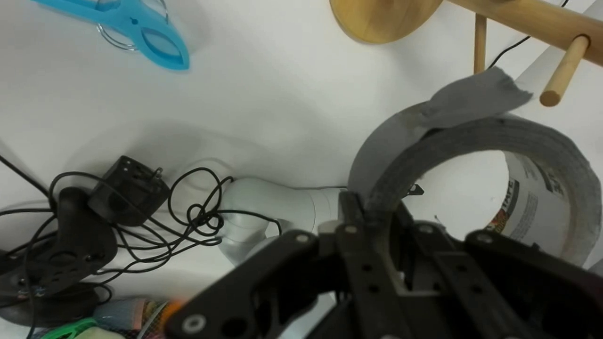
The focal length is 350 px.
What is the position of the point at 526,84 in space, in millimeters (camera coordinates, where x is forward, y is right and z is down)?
(631, 408, -156)

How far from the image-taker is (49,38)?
283 millimetres

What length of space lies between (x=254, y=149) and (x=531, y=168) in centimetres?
34.1

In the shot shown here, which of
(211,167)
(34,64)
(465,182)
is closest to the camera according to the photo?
(34,64)

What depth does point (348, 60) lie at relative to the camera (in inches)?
16.80

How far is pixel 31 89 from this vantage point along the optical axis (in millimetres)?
301

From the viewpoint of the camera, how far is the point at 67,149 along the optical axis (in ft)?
1.14

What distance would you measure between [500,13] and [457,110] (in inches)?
7.30

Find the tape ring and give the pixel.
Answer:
(495, 130)

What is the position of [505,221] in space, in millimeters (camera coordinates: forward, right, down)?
(182, 107, 27)

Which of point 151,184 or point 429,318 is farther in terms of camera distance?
point 151,184

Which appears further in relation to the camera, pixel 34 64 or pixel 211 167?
pixel 211 167

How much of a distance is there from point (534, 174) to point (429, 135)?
0.07 metres

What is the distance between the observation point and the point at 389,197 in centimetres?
13.9

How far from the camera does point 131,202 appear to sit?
351mm

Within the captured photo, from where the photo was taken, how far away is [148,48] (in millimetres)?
304

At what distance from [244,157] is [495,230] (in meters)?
0.33

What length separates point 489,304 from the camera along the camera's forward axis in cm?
8.2
